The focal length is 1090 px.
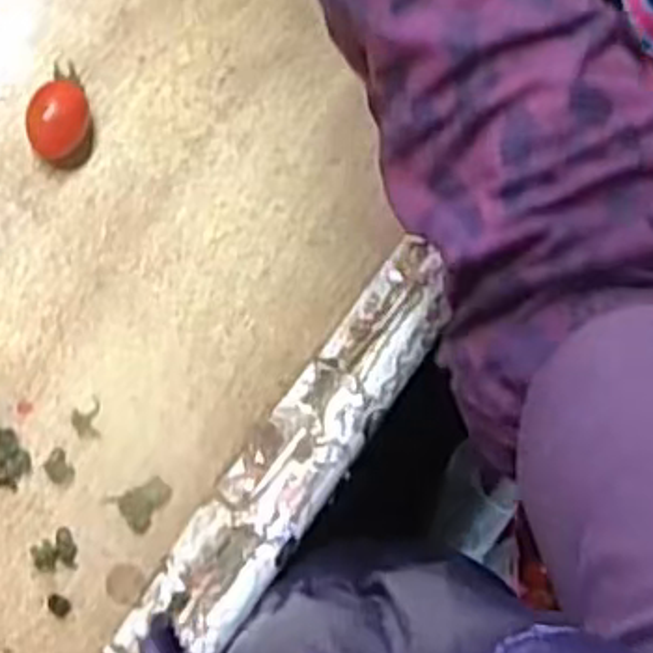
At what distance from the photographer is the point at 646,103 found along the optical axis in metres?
0.36

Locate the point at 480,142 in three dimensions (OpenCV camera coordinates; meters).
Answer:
(0.050, -0.060, 0.366)

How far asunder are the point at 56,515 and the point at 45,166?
16.0cm

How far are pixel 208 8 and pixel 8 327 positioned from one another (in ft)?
0.59

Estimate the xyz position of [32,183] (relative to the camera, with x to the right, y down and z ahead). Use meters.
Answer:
(-0.136, -0.066, 0.494)

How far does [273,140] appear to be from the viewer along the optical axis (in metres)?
0.52

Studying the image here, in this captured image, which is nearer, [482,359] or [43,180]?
[482,359]

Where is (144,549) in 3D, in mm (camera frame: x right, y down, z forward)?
(-83, 102, 489)

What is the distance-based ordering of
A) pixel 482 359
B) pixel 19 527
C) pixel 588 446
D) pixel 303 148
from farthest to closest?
pixel 303 148
pixel 19 527
pixel 482 359
pixel 588 446

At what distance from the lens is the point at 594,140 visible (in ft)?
1.15

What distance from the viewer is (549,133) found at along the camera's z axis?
1.154ft

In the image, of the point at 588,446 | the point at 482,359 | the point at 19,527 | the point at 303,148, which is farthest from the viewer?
the point at 303,148

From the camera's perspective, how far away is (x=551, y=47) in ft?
1.15

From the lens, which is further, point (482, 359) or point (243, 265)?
point (243, 265)

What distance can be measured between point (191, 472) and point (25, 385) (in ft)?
0.28

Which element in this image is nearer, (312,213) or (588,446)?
(588,446)

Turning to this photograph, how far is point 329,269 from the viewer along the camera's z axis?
522 mm

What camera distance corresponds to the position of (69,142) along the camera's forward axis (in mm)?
488

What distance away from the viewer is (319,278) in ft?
1.71

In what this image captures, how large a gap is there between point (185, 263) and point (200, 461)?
0.303 feet

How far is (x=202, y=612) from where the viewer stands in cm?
47.0

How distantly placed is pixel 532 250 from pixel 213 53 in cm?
23.3

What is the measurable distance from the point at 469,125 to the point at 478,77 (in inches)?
0.62
